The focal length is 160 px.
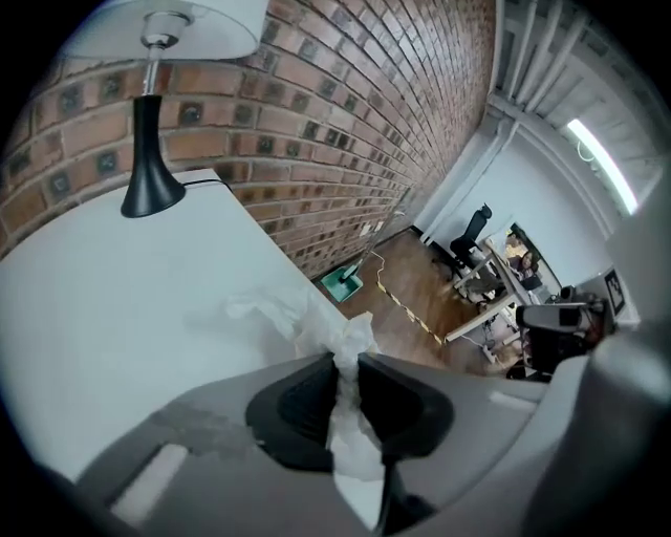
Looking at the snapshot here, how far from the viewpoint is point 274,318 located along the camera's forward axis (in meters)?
0.121

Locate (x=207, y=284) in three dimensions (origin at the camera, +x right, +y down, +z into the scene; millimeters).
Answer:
(-105, 8, 105)

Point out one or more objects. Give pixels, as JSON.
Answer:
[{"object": "brick wall", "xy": [316, 125]}, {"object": "table", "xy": [105, 295]}, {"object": "crumpled white tissue", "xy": [316, 327]}]

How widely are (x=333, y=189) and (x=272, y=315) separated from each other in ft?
1.931

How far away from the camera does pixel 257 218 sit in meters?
0.424

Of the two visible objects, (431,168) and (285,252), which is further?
(431,168)

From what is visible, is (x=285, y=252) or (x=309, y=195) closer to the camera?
(x=309, y=195)

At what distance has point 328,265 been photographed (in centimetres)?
111.7

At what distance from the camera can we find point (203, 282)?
10.4 cm

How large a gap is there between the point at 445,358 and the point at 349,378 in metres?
1.541

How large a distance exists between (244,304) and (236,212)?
13.4 cm

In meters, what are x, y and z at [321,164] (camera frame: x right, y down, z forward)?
(-0.058, -0.351, 0.445)

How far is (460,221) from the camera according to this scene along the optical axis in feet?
7.105

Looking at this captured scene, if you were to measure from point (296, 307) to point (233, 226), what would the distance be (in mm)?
121

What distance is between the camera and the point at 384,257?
1759 mm

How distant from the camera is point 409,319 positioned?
4.246ft

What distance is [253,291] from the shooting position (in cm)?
11.9

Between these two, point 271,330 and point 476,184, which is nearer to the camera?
point 271,330
